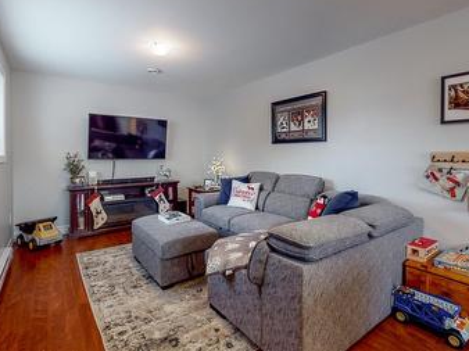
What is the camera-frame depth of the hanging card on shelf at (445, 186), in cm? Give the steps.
Opposite edges: (421, 178), (465, 191)
Real span parallel to the image plane ≈ 37.3 cm
Apparent span = √((465 - 421)² + (191 - 178)²) = 46 px
Focal length ≈ 270 px
Depth = focal length · real span / apparent span = 270 · 37.3 / 46 = 218.9 cm
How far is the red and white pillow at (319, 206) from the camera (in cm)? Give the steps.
Opposite edges: (324, 194), (310, 219)
Real span parallel to the image plane ≈ 28.7 cm
Apparent span = √((324 - 310)² + (219 - 194)²) = 29 px
Depth = focal length · real span / apparent span = 270 · 28.7 / 29 = 267.2 cm
